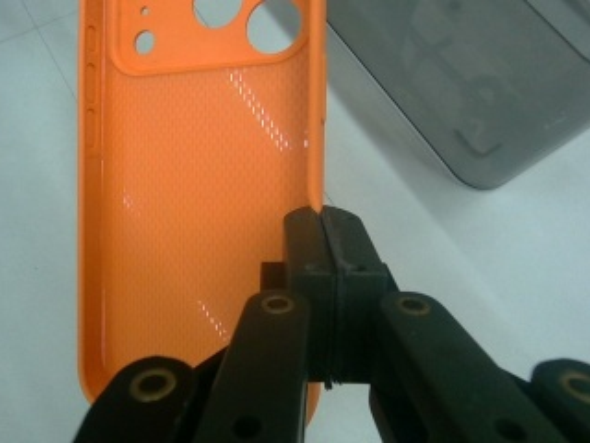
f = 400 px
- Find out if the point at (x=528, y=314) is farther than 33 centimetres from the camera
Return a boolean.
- false
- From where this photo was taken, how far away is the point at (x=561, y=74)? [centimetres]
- I'd estimate 14.2 centimetres.
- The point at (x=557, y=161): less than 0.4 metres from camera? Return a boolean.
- true
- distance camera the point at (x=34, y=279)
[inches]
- The depth is 7.7 inches.
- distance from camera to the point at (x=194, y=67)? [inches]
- Looks like 5.7 inches.
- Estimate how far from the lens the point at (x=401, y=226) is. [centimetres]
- Roughly 21.7 centimetres from the viewpoint.
